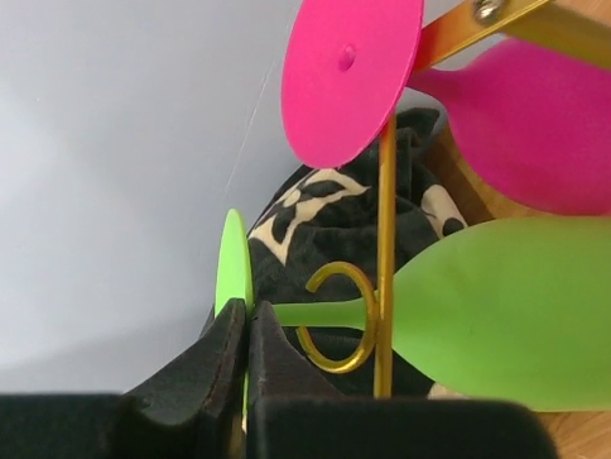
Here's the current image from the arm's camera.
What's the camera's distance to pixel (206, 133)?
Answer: 555 millimetres
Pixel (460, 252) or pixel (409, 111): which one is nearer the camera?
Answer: pixel (460, 252)
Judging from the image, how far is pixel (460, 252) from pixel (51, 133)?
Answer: 472 millimetres
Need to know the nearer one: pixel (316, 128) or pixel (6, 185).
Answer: pixel (316, 128)
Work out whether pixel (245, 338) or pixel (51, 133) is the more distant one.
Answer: pixel (51, 133)
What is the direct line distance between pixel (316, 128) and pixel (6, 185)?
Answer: 508 millimetres
